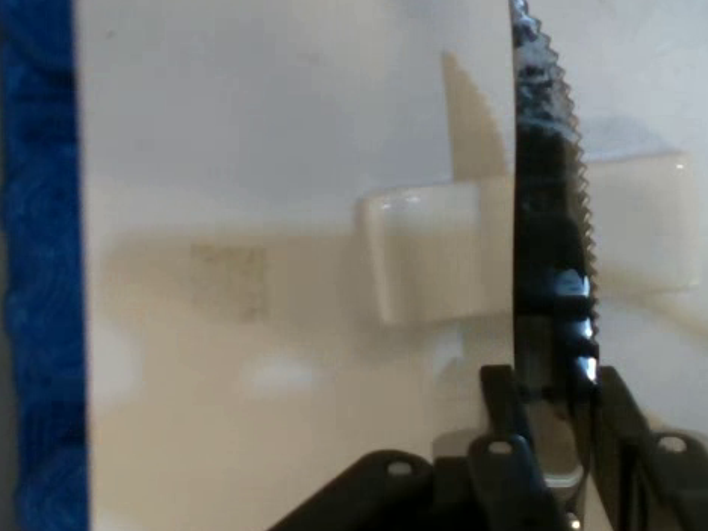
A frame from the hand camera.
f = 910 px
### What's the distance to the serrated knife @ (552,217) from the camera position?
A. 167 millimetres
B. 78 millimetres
A. 167 millimetres

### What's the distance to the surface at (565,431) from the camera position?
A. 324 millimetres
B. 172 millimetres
B. 172 millimetres

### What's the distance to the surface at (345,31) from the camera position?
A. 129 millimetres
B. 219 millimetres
B. 219 millimetres

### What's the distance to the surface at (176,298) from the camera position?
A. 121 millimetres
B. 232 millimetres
B. 232 millimetres

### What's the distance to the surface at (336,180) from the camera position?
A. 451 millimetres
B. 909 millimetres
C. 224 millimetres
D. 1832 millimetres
C. 224 millimetres

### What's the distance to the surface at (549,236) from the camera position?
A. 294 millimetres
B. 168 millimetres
B. 168 millimetres

